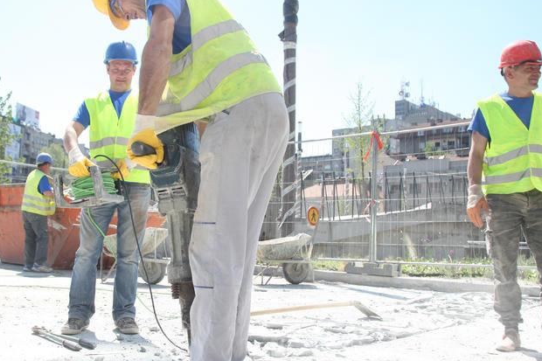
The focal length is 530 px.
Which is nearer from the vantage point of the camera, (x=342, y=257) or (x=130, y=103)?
(x=130, y=103)

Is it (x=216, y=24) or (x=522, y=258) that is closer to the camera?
(x=216, y=24)

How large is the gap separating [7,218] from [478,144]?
7856mm

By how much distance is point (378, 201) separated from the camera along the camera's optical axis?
8.01 metres

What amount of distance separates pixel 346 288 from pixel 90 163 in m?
4.72

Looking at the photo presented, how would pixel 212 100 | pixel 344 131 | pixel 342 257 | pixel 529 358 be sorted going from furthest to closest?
pixel 344 131 → pixel 342 257 → pixel 529 358 → pixel 212 100

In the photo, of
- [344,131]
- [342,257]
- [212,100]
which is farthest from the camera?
[344,131]

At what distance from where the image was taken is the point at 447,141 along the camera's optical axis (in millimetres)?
9813

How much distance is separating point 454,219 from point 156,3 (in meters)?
6.86

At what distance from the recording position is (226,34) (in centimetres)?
224

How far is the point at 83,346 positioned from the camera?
3.09 m

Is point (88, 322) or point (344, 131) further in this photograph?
point (344, 131)

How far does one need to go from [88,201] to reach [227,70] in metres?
1.81

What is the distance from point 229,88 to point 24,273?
6.92 m

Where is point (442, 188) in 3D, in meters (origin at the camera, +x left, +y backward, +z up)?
(-2.53, -8.05, -0.12)

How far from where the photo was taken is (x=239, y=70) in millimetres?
2178

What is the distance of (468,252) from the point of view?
7.65 metres

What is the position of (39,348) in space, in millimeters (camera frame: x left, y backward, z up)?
(1362, -2980, -989)

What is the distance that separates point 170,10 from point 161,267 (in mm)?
5692

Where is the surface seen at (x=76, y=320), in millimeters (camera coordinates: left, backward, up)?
(1326, -3472, -953)

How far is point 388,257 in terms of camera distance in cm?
794

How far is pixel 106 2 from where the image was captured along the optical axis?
254 cm

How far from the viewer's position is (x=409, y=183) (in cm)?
816
